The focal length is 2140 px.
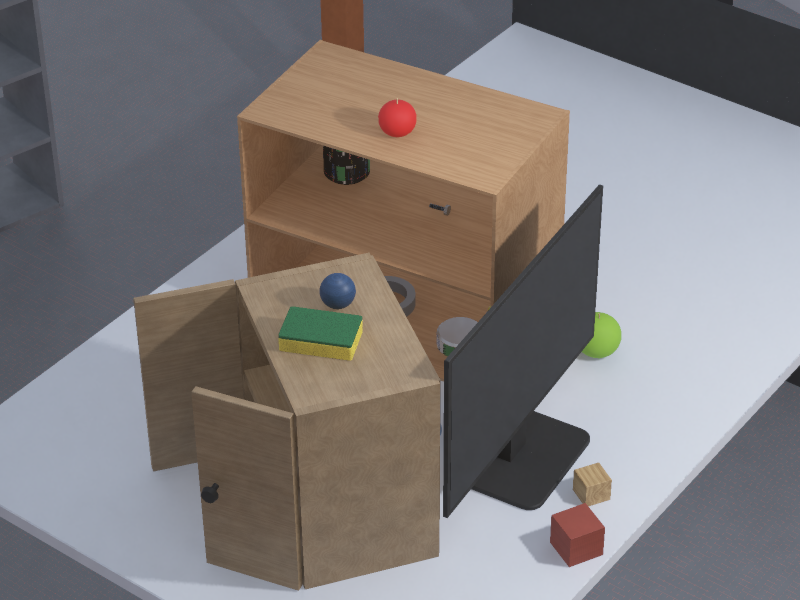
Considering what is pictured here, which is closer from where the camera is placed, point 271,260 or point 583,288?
point 583,288

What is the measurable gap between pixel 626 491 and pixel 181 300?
2.634 feet

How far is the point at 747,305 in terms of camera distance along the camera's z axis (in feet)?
12.881

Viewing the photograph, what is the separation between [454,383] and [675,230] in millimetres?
1025

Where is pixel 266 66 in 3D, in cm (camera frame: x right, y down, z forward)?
(-36.3, -63.5, 582.0)

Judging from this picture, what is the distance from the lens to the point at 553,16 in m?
4.643

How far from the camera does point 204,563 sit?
341.8 centimetres

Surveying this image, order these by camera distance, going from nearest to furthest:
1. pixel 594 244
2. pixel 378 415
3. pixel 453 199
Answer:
pixel 378 415
pixel 594 244
pixel 453 199

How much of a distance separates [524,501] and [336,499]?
0.383 meters

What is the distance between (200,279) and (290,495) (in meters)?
0.855

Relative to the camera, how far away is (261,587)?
337.6 cm

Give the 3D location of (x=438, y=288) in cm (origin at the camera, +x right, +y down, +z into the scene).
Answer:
(7.1, -2.1, 396.3)

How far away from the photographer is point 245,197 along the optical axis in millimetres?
3748

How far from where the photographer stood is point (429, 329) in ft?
12.692

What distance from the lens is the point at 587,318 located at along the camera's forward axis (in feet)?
12.039

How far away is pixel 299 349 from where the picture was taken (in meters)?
3.250

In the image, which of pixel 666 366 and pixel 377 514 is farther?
pixel 666 366
